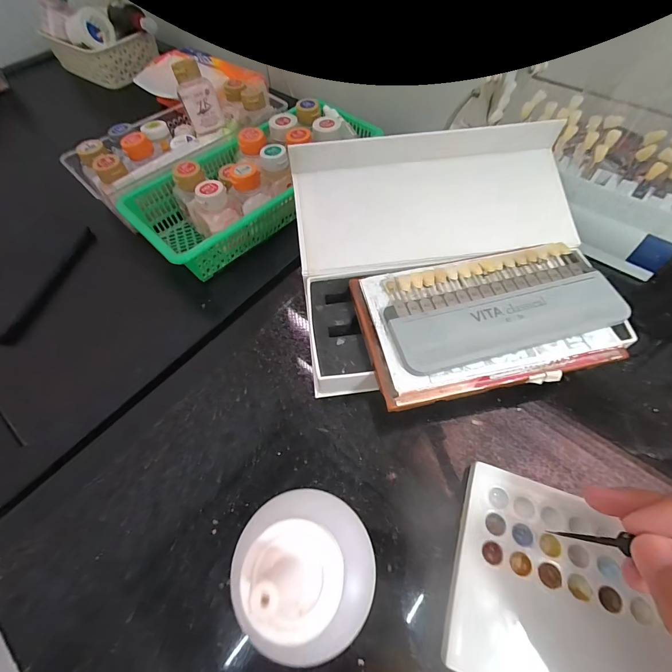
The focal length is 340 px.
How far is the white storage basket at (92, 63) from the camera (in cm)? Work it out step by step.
Opposite edges: (52, 53), (159, 53)
True size ~ 19.3 cm
Apparent size = 159 - 52 = 107 px
Distance = focal length * true size / apparent size = 340 * 19.3 / 107 = 61.3 cm
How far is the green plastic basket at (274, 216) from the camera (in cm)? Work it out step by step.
Opposite edges: (156, 249), (351, 115)
True size ~ 28.4 cm
Apparent size = sqrt((351 - 156)**2 + (249 - 115)**2) = 237 px
Distance = focal length * true size / apparent size = 340 * 28.4 / 237 = 40.7 cm
